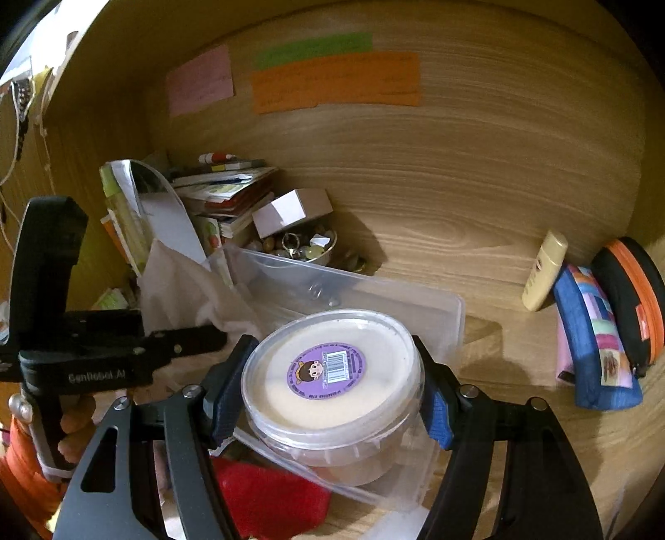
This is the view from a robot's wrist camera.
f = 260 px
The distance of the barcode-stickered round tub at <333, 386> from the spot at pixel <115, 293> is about 41 centimeters.
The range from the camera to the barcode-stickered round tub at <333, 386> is 8 centimeters.
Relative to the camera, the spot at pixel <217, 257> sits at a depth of 27 centimeters.
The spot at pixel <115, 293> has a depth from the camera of 31 centimeters.
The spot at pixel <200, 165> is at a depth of 33 centimeters.
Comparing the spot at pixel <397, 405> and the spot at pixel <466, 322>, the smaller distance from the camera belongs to the spot at pixel <397, 405>.
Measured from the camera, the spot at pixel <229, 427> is 7 centimeters away.
